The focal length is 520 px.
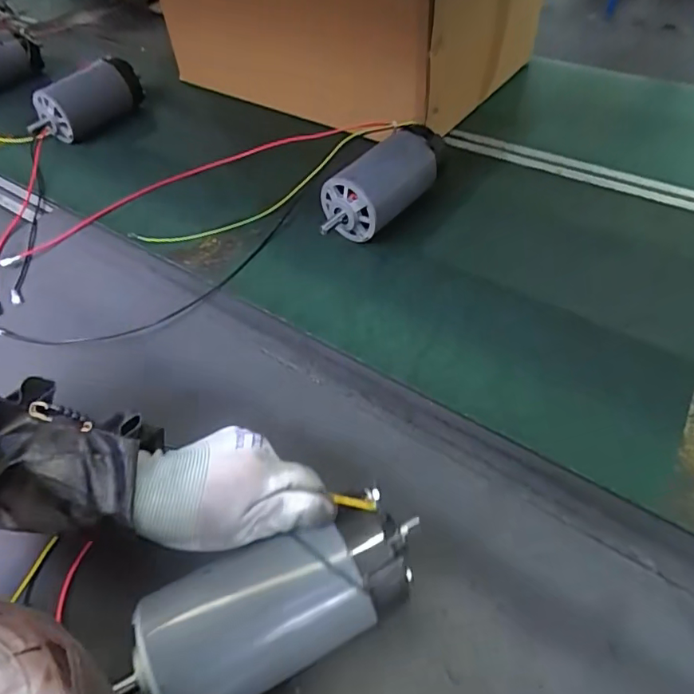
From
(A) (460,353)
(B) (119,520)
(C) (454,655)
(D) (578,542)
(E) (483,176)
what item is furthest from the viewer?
(E) (483,176)

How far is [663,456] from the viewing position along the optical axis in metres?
0.418

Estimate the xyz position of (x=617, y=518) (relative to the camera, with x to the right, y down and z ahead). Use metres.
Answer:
(0.201, 0.128, 0.386)

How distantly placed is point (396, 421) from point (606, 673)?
0.731ft

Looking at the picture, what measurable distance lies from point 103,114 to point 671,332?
0.926 metres

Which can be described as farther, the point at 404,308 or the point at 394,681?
the point at 404,308

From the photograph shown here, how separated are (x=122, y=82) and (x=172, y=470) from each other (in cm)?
76.2

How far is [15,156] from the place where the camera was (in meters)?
0.847

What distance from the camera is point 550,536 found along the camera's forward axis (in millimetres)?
379

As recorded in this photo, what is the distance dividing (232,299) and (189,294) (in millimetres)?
51

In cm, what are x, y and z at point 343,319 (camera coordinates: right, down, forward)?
(-0.4, -2.8, 53.5)

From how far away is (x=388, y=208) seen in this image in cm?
60.6

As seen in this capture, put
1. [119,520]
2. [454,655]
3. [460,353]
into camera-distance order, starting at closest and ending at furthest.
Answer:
[119,520], [454,655], [460,353]

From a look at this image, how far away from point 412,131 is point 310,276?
0.796 feet

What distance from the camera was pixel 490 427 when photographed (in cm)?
44.5

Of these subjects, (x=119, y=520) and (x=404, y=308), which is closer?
(x=119, y=520)

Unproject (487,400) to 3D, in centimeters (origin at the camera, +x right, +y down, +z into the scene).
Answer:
(12.6, 4.8, 46.3)

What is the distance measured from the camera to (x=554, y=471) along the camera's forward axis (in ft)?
1.361

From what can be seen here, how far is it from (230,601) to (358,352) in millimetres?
251

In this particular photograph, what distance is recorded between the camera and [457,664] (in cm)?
33.6

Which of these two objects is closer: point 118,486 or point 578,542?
point 118,486

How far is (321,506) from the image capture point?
0.313 metres

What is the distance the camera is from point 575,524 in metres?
0.384
